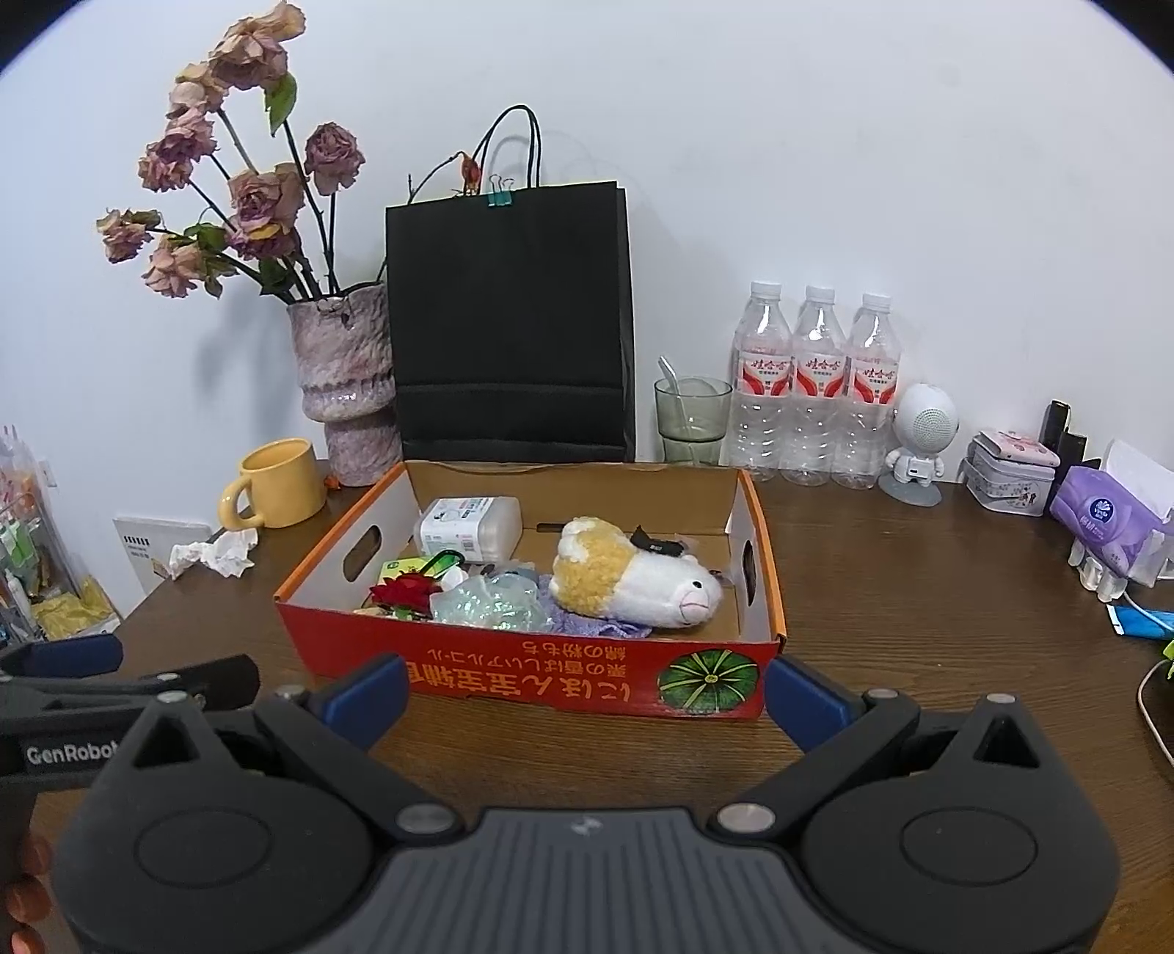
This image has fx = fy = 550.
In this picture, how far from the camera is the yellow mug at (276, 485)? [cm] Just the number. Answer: 53.5
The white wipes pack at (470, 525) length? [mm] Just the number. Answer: 94
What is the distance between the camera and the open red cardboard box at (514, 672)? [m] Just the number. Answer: 0.320
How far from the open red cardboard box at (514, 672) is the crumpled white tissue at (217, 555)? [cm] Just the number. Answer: 39.9
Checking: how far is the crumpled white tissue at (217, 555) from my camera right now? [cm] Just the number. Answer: 49.1
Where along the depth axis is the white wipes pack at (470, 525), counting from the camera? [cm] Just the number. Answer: 45.7
